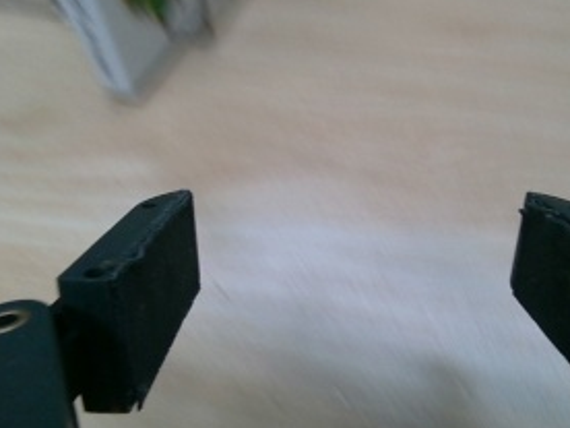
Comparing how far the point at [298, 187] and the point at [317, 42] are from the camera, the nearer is the point at [298, 187].
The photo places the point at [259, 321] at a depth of 5 in.
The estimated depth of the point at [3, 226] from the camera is 6 in.
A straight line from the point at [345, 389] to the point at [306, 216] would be 2 in long.
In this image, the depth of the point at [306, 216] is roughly 6 in.
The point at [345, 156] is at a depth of 6 in.
